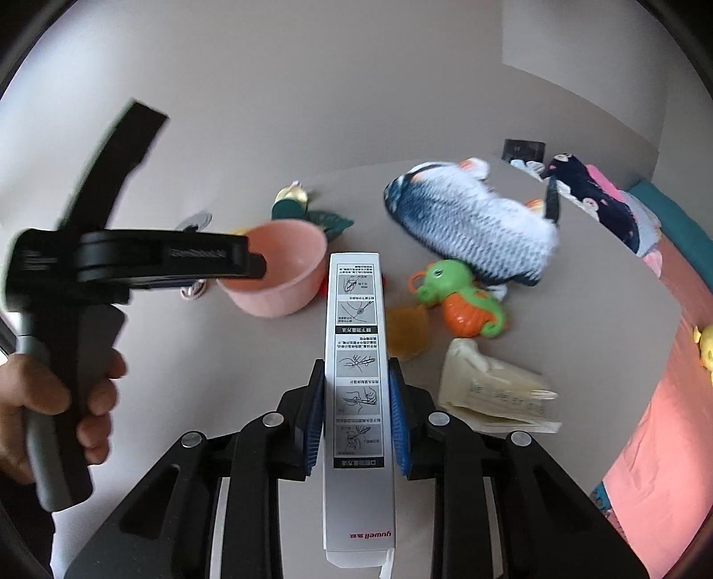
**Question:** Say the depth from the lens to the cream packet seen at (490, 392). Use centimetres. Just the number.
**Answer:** 13.9

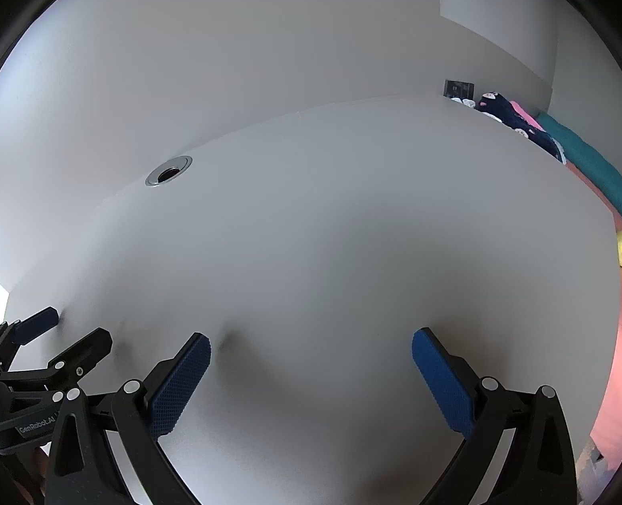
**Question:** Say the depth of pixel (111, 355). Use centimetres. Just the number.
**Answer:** 10.9

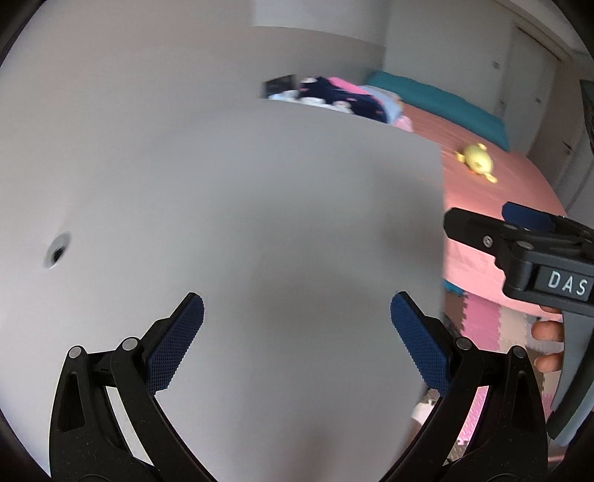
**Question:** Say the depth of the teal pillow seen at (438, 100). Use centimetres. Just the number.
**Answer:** 139.1

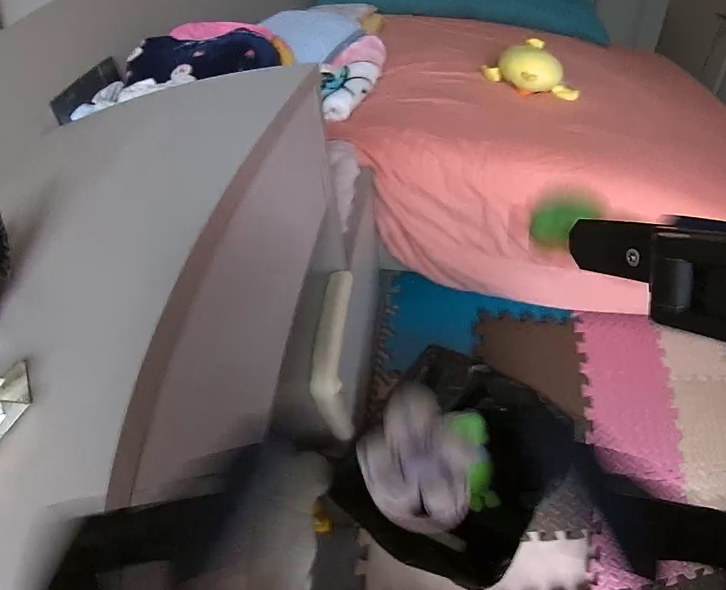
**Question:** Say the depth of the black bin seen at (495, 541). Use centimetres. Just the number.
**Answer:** 56.0

